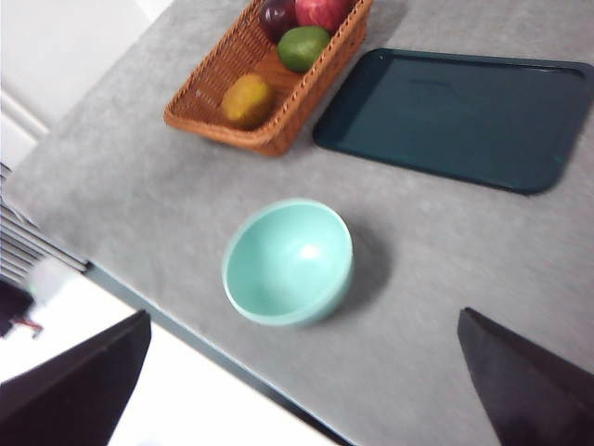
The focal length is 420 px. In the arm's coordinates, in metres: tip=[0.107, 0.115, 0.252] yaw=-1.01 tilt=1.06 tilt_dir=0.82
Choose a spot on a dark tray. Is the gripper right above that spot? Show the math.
Dark tray: at (494, 121)
Where the gripper would land: (438, 445)
Error right in the image ≈ 0.106 m
Error up in the image ≈ 0.284 m
Image right, in the arm's axes = (cos(yaw), sin(yaw)) = (cos(-1.01), sin(-1.01)) = (0.532, -0.847)
Image up, in the arm's axes = (-sin(yaw), cos(yaw)) = (0.847, 0.532)
Move = error right * image right + error up * image up = 0.106 * (0.532, -0.847) + 0.284 * (0.847, 0.532) = (0.297, 0.061) m
Goal = tip + move = (0.107, 0.115) + (0.297, 0.061) = (0.404, 0.176) m
Length of the move = sqrt(0.297^2 + 0.061^2) = 0.303 m
Lined up (within 0.02 m)? 0.303 >= 0.02, so no
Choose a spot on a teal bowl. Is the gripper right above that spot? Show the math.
Teal bowl: at (288, 264)
Where the gripper would land: (438, 445)
Error right in the image ≈ -0.113 m
Error up in the image ≈ 0.161 m
Image right, in the arm's axes = (cos(yaw), sin(yaw)) = (cos(-1.01), sin(-1.01)) = (0.532, -0.847)
Image up, in the arm's axes = (-sin(yaw), cos(yaw)) = (0.847, 0.532)
Move = error right * image right + error up * image up = -0.113 * (0.532, -0.847) + 0.161 * (0.847, 0.532) = (0.076, 0.181) m
Goal = tip + move = (0.107, 0.115) + (0.076, 0.181) = (0.183, 0.296) m
Length of the move = sqrt(0.076^2 + 0.181^2) = 0.196 m
Lined up (within 0.02 m)? 0.196 >= 0.02, so no
